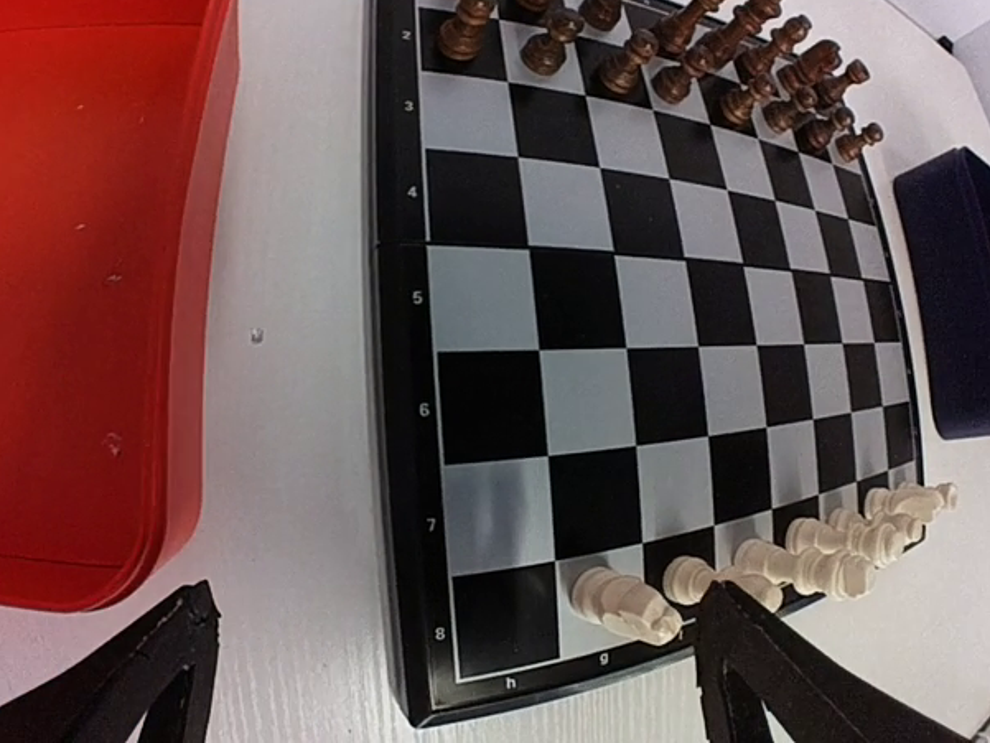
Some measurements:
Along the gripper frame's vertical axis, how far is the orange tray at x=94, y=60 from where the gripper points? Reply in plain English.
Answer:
The up/down offset of the orange tray at x=94, y=60 from the tool axis, in the gripper's frame, is 11.2 centimeters up.
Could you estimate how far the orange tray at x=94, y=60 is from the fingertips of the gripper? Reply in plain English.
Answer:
20.9 centimeters, roughly.
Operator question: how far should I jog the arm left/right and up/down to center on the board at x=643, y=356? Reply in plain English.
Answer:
Needs 6.1 centimeters to the right and 0.6 centimeters up to point at the board.
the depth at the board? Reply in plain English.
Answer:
Roughly 17.8 centimeters.
